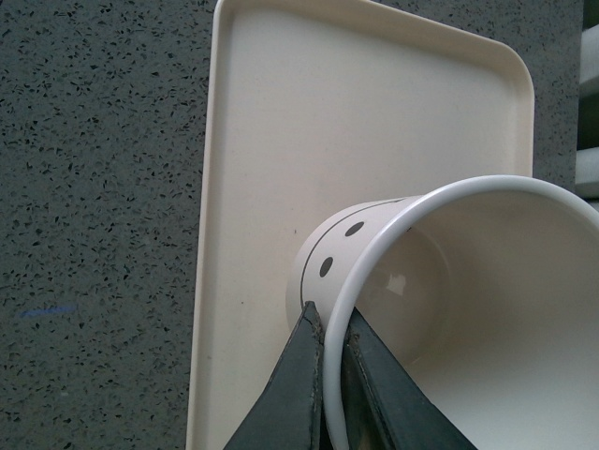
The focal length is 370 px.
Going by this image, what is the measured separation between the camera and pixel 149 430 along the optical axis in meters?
0.181

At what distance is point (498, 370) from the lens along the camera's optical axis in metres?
0.142

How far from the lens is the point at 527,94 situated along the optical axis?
0.877 feet

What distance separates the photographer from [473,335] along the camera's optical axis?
6.23 inches

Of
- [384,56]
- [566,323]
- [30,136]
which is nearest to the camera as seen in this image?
[566,323]

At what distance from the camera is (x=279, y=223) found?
205mm

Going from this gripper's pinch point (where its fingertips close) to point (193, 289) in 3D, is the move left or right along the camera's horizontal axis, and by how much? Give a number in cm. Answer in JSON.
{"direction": "left", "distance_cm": 6.2}

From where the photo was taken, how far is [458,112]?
10.06 inches

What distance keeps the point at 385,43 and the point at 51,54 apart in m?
0.184

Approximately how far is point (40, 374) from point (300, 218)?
0.143 m

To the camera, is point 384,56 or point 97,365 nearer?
point 97,365

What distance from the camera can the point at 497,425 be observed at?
0.130 m

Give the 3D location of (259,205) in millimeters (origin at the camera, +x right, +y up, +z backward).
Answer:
(-22, 13, -201)

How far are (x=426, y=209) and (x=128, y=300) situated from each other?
0.495 ft

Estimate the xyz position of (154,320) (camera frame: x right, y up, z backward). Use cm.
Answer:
(-7.2, -4.5, -18.3)

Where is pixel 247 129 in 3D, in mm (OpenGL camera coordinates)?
(-28, 53, -200)

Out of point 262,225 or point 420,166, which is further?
point 420,166

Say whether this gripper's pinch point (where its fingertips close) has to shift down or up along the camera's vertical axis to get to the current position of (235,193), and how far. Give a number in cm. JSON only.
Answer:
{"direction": "up", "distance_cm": 4.1}

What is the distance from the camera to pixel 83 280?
6.78 inches

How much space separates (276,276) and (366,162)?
0.088 metres

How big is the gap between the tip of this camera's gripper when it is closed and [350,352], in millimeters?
21

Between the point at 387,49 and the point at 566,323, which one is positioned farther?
the point at 387,49

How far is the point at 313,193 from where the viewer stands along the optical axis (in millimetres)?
213

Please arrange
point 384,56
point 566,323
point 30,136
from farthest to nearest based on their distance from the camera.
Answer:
1. point 384,56
2. point 30,136
3. point 566,323

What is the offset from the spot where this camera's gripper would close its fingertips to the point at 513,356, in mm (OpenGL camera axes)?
(73, -26, -39)

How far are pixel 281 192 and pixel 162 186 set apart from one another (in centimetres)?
6.2

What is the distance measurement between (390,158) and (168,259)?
145 millimetres
